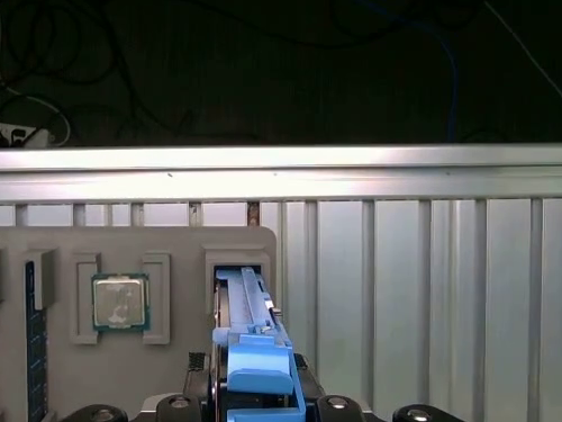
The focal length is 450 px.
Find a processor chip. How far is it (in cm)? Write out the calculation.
Location: (118, 295)
Edge pixels: (119, 275), (119, 329)
Span in pixels = 329 - 275 = 54 px
Actual span ≈ 3.5 cm
Depth = focal length × actual span / span in pixels = 450 × 3.5 / 54 = 29.2 cm
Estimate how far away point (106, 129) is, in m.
1.129
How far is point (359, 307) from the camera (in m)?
0.311
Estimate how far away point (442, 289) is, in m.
0.312
